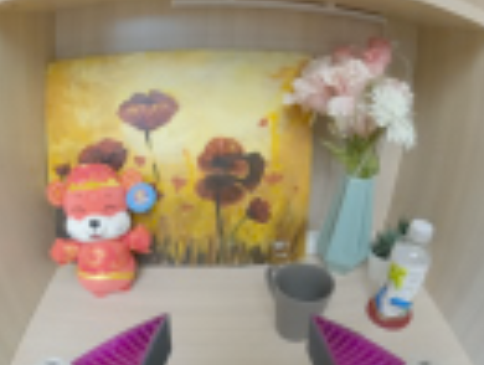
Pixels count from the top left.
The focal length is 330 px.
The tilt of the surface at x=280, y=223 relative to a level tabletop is 79 degrees.
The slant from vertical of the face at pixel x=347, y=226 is 8 degrees.
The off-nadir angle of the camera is 66 degrees.
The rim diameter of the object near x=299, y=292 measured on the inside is 8 cm.
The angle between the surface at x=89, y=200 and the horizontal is 58 degrees.
